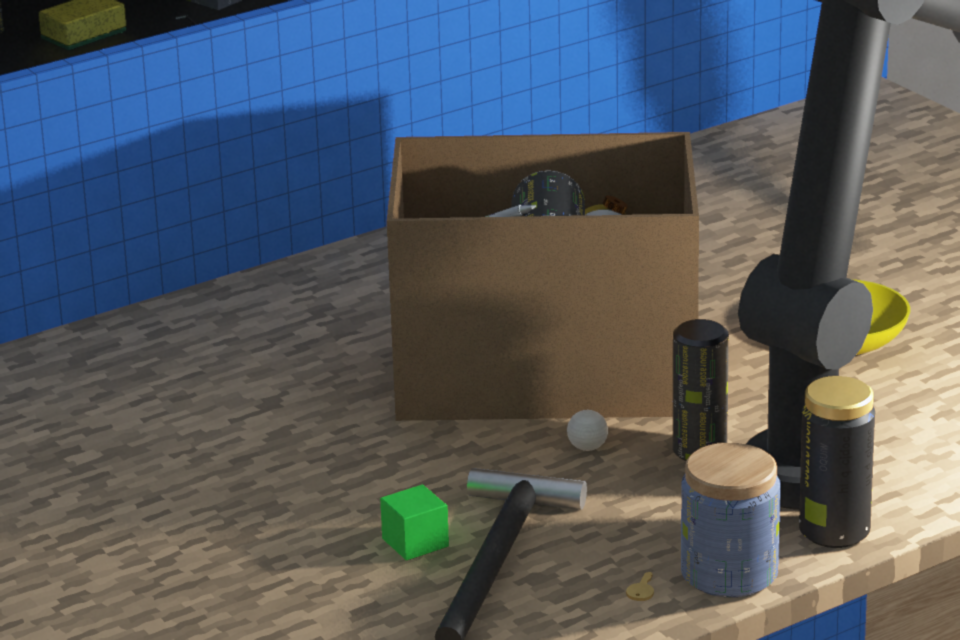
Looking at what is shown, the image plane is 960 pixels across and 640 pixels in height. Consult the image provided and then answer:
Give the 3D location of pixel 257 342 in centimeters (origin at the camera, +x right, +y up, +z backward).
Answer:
(-23.3, -2.4, -311.8)

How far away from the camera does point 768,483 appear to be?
8.588 ft

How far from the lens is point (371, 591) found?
268.2 centimetres

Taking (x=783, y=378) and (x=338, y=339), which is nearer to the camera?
(x=783, y=378)

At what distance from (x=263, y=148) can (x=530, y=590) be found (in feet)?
2.464

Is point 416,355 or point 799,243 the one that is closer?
point 799,243

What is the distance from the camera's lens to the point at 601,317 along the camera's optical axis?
290.3 centimetres

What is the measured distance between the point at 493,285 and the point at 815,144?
380 millimetres

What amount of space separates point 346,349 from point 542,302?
11.33 inches

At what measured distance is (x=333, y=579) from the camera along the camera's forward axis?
270.2 cm

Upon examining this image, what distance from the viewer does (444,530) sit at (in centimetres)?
273.5

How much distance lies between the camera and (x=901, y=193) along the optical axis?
11.160 feet

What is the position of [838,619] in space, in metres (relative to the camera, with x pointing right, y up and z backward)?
(0.489, -0.408, -4.056)

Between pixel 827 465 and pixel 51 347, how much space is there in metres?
0.886

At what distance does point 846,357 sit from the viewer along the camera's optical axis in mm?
2740

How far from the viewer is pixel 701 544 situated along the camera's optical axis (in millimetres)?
2637

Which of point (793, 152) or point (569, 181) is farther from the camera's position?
point (793, 152)
